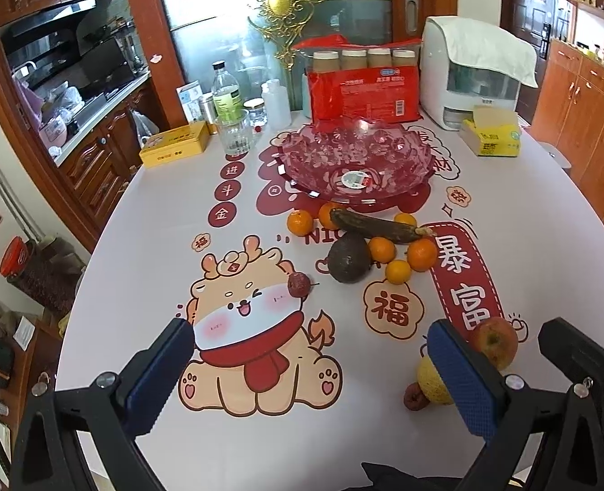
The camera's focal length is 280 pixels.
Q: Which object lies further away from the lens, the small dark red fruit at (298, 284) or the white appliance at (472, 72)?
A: The white appliance.
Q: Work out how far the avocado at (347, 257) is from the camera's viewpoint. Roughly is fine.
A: About 34 cm from the camera.
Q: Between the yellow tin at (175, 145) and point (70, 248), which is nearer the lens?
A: The yellow tin at (175, 145).
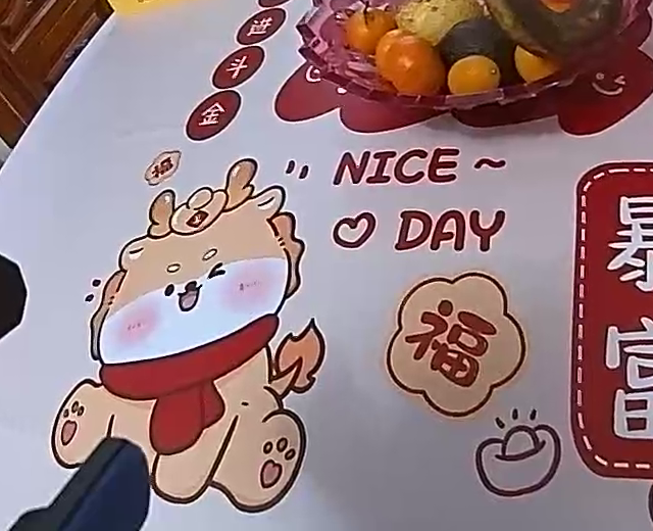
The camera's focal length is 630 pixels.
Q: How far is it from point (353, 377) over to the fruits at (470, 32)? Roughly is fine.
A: Roughly 24 cm.
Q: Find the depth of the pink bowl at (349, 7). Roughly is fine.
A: I'd estimate 50 cm.
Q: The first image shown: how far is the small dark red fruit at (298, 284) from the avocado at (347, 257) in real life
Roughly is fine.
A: Straight line: 7 cm.
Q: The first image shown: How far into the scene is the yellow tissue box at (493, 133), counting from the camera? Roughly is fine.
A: It's 49 cm away.
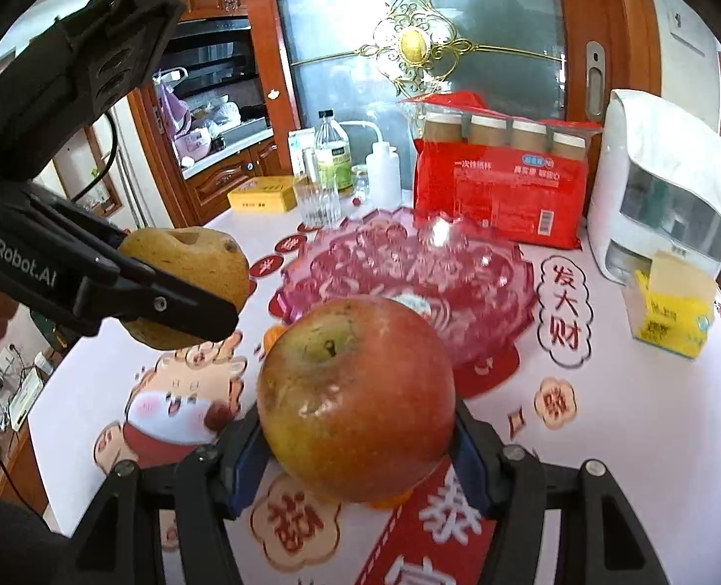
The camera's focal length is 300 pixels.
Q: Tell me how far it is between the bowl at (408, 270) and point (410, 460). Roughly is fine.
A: 35 cm or so.
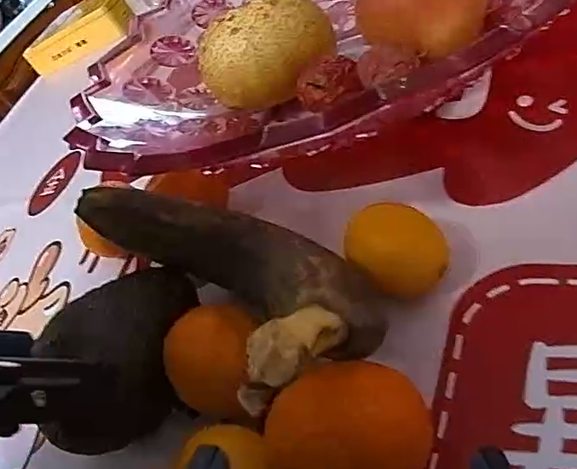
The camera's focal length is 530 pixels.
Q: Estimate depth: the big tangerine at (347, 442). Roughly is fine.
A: I'd estimate 12 cm.
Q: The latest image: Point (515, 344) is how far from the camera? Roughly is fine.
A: 15 cm or so.
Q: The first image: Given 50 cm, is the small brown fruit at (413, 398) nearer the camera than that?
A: Yes
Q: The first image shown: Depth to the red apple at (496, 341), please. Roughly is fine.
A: Somewhere near 24 cm.
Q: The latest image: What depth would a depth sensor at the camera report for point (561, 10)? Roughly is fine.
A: The depth is 14 cm.
